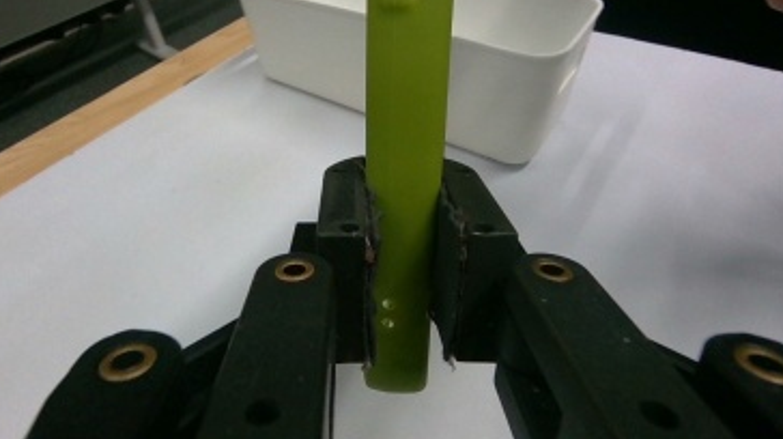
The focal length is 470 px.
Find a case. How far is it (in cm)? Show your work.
Location: (405, 140)
Edge pixels: (365, 156), (440, 159)
Size in pixels = √((440 − 365)² + (159 − 156)²) = 75 px
Real size ≈ 1.4 cm
Distance = focal length × real size ÷ size in pixels = 470 × 1.4 ÷ 75 = 8.8 cm
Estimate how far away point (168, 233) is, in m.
0.319
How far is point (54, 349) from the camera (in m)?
0.263
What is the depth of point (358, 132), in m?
0.380
